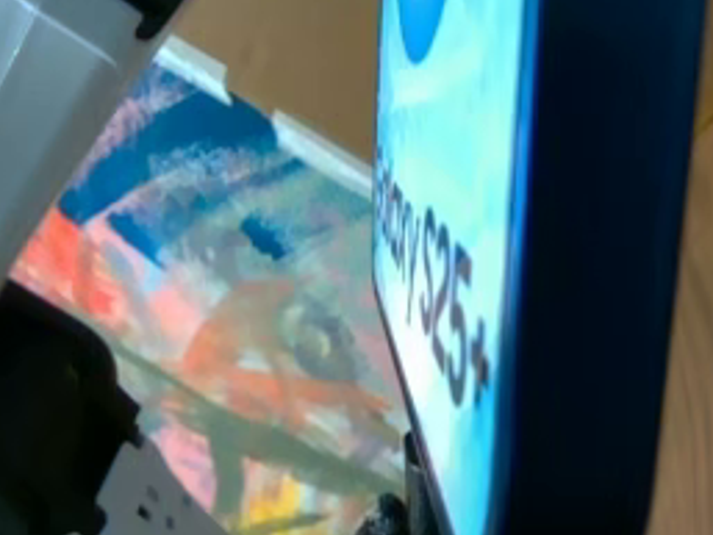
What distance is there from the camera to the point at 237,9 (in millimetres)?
868

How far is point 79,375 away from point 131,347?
0.850m

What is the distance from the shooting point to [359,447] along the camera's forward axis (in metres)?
1.235

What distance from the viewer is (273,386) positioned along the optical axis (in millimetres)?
1201

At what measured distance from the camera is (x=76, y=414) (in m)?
0.374

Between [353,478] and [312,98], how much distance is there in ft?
1.948

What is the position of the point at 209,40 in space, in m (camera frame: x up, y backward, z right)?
(0.225, -0.897, -0.143)

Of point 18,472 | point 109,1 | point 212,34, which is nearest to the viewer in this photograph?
point 109,1

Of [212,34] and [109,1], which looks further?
[212,34]

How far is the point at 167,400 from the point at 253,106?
0.492 metres

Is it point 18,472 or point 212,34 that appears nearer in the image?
point 18,472

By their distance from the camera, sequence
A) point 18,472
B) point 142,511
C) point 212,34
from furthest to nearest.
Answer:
point 212,34
point 142,511
point 18,472

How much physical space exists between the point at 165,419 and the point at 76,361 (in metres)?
0.935

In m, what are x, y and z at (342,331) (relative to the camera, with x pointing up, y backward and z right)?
(-0.078, -1.112, -0.015)

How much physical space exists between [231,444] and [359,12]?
27.21 inches

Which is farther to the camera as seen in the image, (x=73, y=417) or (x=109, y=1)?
(x=73, y=417)

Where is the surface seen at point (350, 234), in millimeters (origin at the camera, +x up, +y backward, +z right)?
(38, -1021, -4)

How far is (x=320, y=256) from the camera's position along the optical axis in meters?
1.050

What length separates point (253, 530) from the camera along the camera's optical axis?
1419mm

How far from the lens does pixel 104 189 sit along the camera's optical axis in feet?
3.467

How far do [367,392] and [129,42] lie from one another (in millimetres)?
947

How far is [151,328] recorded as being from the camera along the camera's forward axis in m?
1.180

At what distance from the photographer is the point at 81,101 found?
0.844 feet
